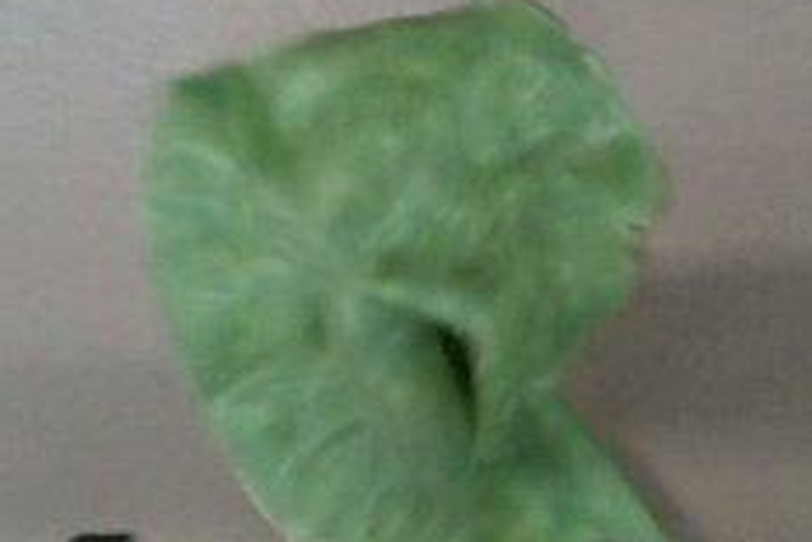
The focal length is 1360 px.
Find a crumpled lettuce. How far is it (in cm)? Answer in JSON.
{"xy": [404, 302], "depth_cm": 24.0}
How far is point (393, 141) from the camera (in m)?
0.24
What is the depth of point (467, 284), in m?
0.24
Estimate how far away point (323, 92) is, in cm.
24.1
